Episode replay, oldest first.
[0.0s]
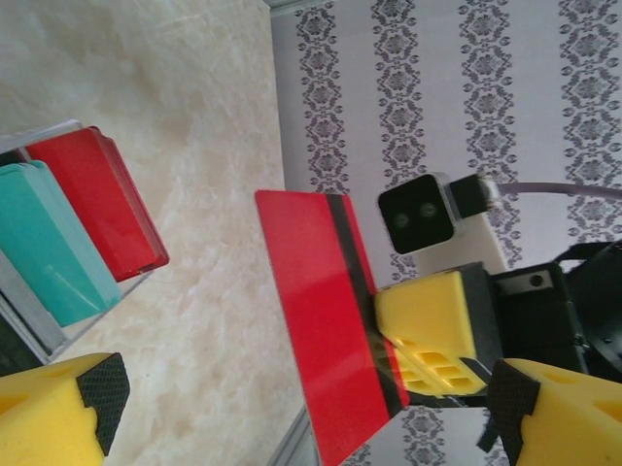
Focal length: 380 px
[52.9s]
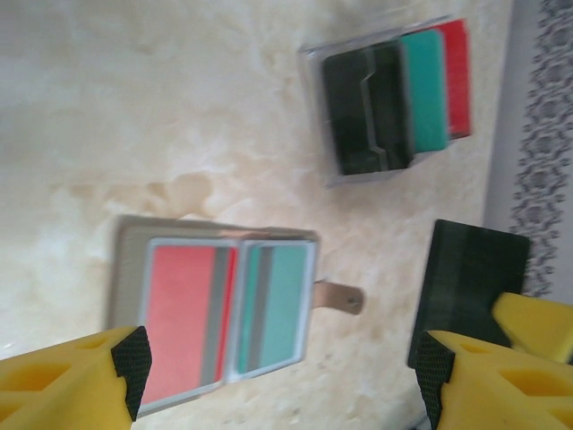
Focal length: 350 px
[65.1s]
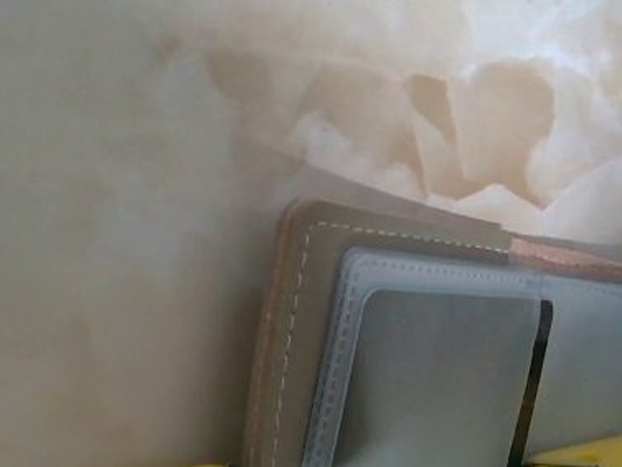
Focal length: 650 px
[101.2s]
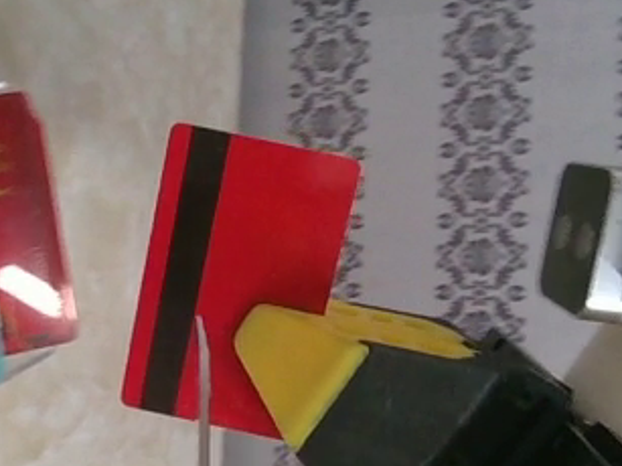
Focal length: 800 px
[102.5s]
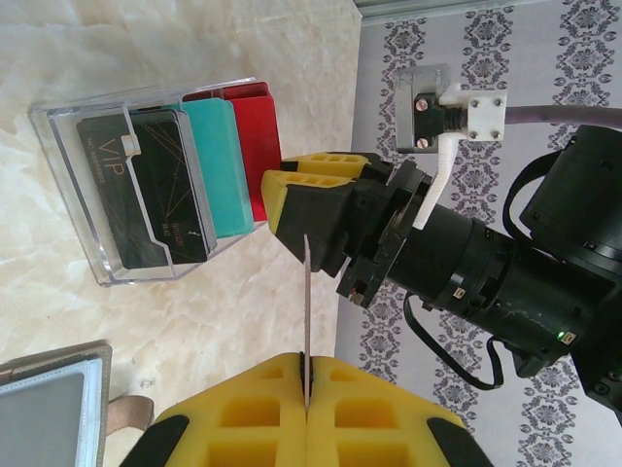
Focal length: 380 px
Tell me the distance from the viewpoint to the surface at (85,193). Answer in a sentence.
Relative to the camera, the surface at (85,193) sits at a depth of 8.6 inches.
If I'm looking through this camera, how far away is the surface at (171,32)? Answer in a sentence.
From the viewpoint of this photo, the surface at (171,32) is 10.5 inches away.
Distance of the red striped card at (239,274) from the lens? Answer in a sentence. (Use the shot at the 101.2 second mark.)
The picture puts the red striped card at (239,274) at a depth of 9.0 inches.
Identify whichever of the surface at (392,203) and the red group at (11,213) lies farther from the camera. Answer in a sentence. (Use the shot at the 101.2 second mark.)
Between the surface at (392,203) and the red group at (11,213), the greater distance from the camera belongs to the surface at (392,203).
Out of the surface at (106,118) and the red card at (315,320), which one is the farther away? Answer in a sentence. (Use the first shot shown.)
Measured from the camera, the farther of the surface at (106,118) and the red card at (315,320) is the surface at (106,118).
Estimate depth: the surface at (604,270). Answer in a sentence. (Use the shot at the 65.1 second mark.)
Seen from the camera, the surface at (604,270) lies at a depth of 5.7 inches.
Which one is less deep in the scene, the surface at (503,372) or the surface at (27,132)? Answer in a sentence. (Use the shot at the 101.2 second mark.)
From the camera's viewpoint, the closer of the surface at (503,372) and the surface at (27,132) is the surface at (503,372).
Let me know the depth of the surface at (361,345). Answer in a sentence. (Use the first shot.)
The surface at (361,345) sits 5.4 inches from the camera.
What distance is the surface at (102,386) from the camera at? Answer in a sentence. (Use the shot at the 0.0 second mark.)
The z-distance from the camera to the surface at (102,386) is 3.3 inches.
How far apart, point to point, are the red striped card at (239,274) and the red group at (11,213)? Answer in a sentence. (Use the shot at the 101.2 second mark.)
The red striped card at (239,274) and the red group at (11,213) are 3.7 inches apart.
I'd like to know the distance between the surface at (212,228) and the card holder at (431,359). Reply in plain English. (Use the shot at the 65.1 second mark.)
Straight-line distance, the surface at (212,228) to the card holder at (431,359): 1.7 inches.
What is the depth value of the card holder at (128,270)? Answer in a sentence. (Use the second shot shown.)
Judging by eye, the card holder at (128,270) is 6.9 inches from the camera.
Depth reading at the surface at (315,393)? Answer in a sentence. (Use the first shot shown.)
The picture puts the surface at (315,393) at a depth of 4.4 inches.
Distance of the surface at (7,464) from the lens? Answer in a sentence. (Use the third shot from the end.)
From where the picture was taken, the surface at (7,464) is about 3.3 inches away.
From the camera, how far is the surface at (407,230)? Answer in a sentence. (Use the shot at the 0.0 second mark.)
The z-distance from the camera to the surface at (407,230) is 9.1 inches.
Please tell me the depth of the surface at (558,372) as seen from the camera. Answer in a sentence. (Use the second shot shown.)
The surface at (558,372) lies at roughly 2.7 inches from the camera.
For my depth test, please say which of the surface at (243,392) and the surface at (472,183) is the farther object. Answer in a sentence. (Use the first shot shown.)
Of the surface at (243,392) and the surface at (472,183), the camera is farther from the surface at (243,392).
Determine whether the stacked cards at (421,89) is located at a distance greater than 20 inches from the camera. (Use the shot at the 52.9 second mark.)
Nope.
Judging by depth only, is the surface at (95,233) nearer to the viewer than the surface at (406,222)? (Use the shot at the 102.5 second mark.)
Nope.
